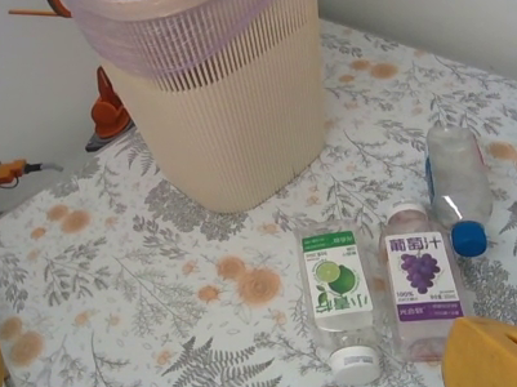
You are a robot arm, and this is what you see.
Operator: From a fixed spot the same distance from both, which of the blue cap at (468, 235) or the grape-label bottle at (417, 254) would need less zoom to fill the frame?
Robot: the grape-label bottle
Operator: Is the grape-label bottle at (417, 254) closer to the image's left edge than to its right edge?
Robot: no
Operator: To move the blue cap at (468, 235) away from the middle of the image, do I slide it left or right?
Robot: right
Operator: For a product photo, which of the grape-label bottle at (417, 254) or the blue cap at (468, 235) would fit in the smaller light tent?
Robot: the blue cap
